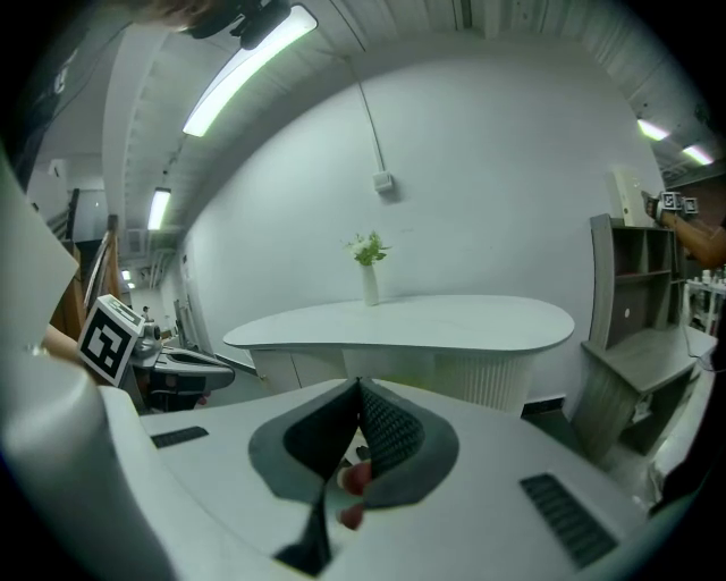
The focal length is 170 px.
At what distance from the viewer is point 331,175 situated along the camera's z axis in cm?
84.2

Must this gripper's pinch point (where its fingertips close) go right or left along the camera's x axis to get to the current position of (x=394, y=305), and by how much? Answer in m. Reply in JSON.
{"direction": "right", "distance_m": 0.123}

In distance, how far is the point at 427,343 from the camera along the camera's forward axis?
30.4 centimetres

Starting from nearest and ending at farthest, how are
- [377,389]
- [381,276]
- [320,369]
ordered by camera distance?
[377,389]
[320,369]
[381,276]

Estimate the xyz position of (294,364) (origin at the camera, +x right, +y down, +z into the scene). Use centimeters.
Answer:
(-23.8, 24.9, 53.7)

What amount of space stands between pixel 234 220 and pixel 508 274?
201.5cm

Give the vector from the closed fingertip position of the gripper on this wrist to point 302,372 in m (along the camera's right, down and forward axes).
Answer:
(-0.208, 0.229, 0.441)

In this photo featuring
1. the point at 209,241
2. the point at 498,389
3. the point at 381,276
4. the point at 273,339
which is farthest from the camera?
the point at 209,241

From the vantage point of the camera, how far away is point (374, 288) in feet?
2.337

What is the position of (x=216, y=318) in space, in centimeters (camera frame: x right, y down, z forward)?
(-196.1, 34.8, 184.9)

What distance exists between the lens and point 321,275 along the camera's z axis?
98.8 centimetres

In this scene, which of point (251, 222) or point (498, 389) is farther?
point (251, 222)

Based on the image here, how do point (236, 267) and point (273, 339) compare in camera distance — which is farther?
point (236, 267)

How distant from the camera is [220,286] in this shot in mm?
1606

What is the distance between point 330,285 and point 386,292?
331 mm

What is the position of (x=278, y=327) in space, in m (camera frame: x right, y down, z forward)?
(-0.317, 0.131, 0.590)

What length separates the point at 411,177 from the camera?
68.9 centimetres

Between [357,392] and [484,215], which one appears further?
[484,215]

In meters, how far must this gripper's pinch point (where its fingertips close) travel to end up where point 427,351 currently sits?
0.227

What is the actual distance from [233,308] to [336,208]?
153.3 centimetres

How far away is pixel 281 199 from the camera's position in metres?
1.014

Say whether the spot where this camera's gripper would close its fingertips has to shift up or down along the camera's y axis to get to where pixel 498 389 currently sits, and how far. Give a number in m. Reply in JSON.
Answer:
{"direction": "down", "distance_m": 0.156}

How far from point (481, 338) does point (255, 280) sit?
1506 millimetres

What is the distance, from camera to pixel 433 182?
2.142ft

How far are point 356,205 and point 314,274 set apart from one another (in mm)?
460

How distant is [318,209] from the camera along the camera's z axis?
3.004 feet

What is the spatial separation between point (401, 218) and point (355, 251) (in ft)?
0.920
